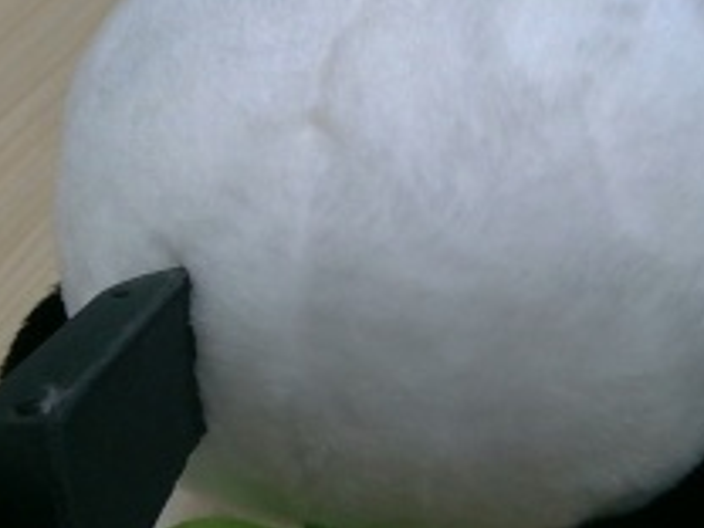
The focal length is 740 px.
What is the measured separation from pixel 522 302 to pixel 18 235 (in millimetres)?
209

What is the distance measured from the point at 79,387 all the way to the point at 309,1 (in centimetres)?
5.1

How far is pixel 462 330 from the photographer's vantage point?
0.259ft

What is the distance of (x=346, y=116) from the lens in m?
0.081

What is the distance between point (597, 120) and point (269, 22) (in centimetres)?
4.0

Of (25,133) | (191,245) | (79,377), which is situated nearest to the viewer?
(79,377)

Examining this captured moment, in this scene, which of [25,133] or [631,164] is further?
[25,133]

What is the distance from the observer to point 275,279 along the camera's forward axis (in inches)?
3.24

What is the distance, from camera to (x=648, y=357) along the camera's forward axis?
0.082m

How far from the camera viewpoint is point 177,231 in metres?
0.088

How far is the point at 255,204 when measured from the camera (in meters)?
0.083

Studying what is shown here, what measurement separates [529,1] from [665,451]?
0.056 m

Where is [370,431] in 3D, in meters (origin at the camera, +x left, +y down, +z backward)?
(-0.002, 0.020, -0.086)

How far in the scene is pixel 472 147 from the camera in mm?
78

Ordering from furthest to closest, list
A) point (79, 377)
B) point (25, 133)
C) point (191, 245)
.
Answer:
point (25, 133) > point (191, 245) > point (79, 377)

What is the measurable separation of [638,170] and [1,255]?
8.46 inches

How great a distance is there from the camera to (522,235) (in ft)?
0.253

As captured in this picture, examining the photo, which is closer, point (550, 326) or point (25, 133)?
point (550, 326)

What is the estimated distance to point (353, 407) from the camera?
0.085 m

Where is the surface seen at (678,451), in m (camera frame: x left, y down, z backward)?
(-0.041, 0.023, -0.088)

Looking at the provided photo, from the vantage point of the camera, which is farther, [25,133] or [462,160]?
[25,133]

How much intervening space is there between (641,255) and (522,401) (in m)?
0.021

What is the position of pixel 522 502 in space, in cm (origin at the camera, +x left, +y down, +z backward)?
(-2.1, 3.0, -9.0)
